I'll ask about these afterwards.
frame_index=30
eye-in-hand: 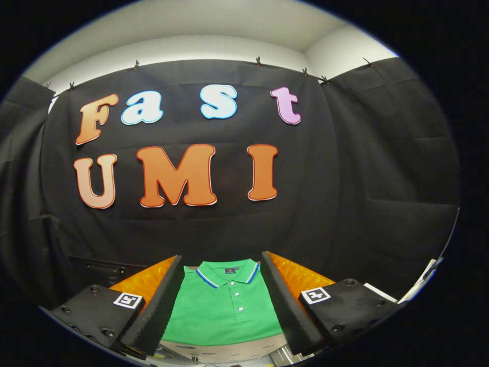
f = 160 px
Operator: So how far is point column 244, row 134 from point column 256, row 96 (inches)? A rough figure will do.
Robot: 12 in
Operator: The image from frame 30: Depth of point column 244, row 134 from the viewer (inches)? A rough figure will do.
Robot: 32 in
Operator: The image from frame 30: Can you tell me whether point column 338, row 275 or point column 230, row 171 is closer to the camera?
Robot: point column 230, row 171
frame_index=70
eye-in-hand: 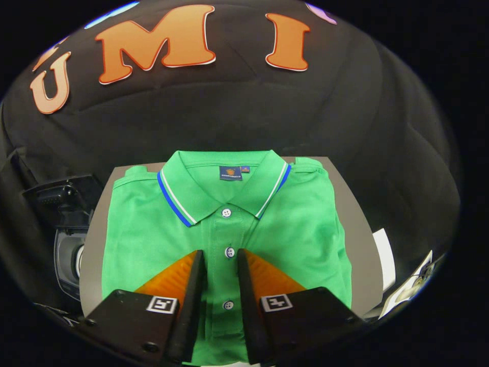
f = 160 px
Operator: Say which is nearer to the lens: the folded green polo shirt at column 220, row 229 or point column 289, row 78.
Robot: the folded green polo shirt at column 220, row 229
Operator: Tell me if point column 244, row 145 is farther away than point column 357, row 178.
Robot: no
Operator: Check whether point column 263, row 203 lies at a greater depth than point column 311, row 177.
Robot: no
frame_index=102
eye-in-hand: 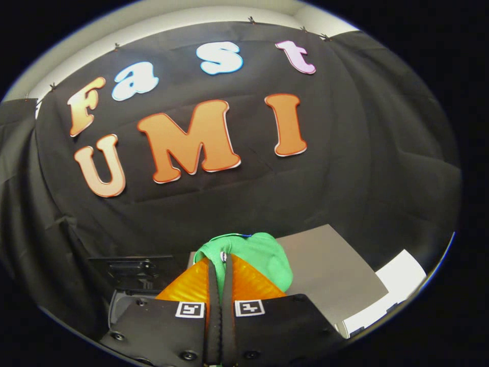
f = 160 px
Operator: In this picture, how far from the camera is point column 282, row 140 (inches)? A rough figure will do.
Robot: 26 in
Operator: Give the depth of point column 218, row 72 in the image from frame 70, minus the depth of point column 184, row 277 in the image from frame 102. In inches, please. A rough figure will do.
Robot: 11 in
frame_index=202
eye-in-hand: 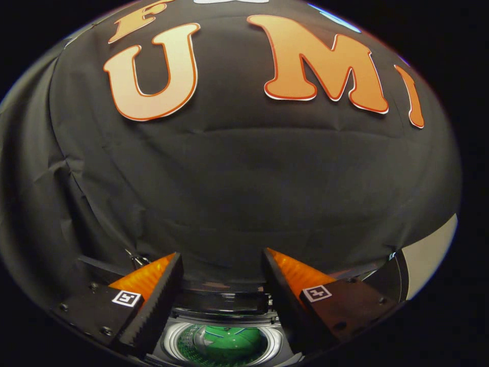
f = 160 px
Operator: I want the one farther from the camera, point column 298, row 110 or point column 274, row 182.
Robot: point column 274, row 182
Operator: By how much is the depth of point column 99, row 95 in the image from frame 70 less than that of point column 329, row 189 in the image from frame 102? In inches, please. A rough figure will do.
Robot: 19 in
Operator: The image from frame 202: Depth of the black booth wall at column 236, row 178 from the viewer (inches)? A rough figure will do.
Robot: 17 in
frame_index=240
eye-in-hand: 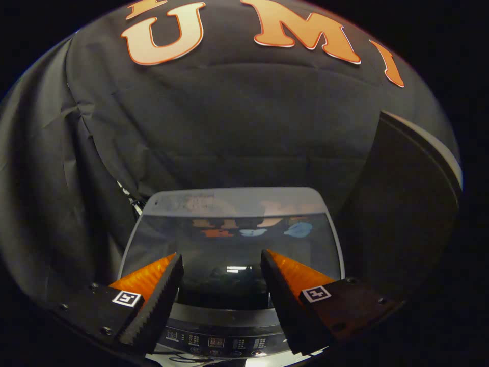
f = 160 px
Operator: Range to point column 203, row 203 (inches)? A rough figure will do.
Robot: 12 in
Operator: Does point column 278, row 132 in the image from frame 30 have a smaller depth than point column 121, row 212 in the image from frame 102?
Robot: no
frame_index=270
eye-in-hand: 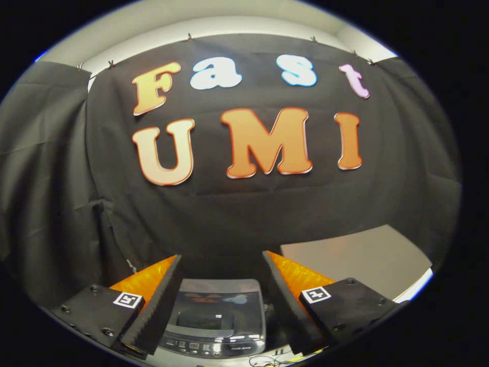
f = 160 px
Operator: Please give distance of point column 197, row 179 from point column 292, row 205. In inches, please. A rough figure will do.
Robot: 17 in
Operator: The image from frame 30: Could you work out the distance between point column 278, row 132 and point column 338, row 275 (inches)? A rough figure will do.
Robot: 51 in
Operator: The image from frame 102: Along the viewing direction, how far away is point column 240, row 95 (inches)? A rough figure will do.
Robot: 23 in
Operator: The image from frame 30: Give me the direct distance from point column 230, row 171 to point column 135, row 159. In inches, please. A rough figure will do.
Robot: 18 in
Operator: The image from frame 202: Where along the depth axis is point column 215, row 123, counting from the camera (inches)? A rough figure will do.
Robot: 14 in
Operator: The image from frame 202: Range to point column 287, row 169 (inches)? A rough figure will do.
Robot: 16 in
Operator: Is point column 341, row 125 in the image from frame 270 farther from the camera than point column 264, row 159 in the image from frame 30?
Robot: no
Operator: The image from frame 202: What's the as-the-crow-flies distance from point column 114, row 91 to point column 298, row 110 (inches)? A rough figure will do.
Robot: 19 in
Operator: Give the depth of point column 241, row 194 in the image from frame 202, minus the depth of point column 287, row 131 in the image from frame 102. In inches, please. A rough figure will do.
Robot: -8 in
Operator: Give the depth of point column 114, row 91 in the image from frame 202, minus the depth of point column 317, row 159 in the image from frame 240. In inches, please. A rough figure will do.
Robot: -12 in
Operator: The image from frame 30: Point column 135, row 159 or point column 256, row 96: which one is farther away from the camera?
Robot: point column 256, row 96
